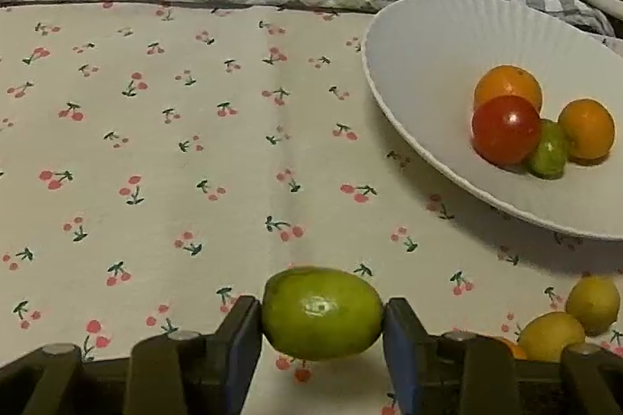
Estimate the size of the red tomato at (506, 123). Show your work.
Actual size ≈ 3.7 cm
Edge pixels: (506, 96), (506, 164)
Size in pixels = 164 − 96 = 68 px
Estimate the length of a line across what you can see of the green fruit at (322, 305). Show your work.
Actual size ≈ 2.5 cm
Edge pixels: (318, 359), (326, 268)
Size in pixels = √((326 − 318)² + (359 − 268)²) = 91 px
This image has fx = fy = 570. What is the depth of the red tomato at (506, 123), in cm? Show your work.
Depth = focal length × actual size ÷ size in pixels = 570 × 3.7 ÷ 68 = 31.0 cm
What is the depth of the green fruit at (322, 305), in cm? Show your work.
Depth = focal length × actual size ÷ size in pixels = 570 × 2.5 ÷ 91 = 15.7 cm
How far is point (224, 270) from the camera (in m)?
0.24
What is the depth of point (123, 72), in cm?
32.0
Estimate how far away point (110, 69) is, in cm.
32.0
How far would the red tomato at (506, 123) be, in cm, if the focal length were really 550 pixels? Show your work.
Depth = focal length × actual size ÷ size in pixels = 550 × 3.7 ÷ 68 = 29.9 cm
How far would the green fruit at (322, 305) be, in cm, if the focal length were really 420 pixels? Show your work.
Depth = focal length × actual size ÷ size in pixels = 420 × 2.5 ÷ 91 = 11.5 cm
